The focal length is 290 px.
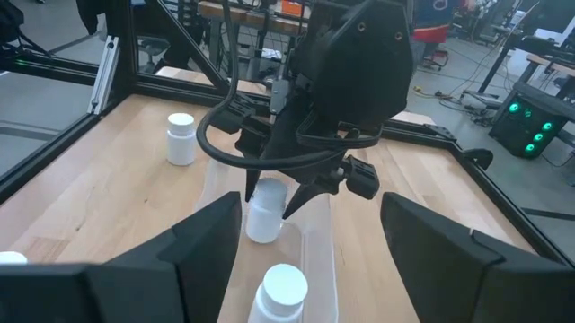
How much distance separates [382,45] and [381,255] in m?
0.27

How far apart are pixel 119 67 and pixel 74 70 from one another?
0.13 m

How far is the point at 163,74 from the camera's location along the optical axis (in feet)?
2.26

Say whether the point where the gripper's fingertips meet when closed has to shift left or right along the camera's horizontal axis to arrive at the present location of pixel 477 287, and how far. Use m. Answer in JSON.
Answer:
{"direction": "right", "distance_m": 0.030}

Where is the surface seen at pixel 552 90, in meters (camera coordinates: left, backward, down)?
(-3.183, -3.453, -0.851)

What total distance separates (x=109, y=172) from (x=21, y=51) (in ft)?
1.41

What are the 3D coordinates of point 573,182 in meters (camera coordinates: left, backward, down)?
(-2.860, -2.872, 0.217)

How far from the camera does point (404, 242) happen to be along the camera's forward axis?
90 mm

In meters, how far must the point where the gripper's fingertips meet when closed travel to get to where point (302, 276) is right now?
0.14

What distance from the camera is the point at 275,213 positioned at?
326 millimetres

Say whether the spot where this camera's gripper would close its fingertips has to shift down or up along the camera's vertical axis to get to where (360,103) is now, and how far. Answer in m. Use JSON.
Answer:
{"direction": "up", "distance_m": 0.058}

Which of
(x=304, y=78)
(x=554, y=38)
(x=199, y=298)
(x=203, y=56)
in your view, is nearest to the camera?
(x=199, y=298)

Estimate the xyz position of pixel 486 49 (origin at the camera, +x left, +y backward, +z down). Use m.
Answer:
(-3.026, -4.362, -1.690)

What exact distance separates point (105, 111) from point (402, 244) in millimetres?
574

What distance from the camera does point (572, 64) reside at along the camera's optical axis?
3182 millimetres

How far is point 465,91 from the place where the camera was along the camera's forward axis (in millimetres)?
4272

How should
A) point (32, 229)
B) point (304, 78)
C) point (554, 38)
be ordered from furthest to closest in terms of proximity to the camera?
point (554, 38)
point (32, 229)
point (304, 78)

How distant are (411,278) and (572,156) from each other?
4.26 metres

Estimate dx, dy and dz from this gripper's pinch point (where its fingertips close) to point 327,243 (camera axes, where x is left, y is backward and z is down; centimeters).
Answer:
(-4.0, -25.3, 8.5)

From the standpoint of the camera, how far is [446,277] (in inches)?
2.82

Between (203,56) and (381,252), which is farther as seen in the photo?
(203,56)

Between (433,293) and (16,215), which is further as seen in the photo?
(16,215)

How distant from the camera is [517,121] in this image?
3.25 metres

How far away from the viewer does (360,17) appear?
6.82 inches

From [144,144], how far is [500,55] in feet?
16.90

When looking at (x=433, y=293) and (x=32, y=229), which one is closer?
(x=433, y=293)

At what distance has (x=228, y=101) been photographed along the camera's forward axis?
27.8cm
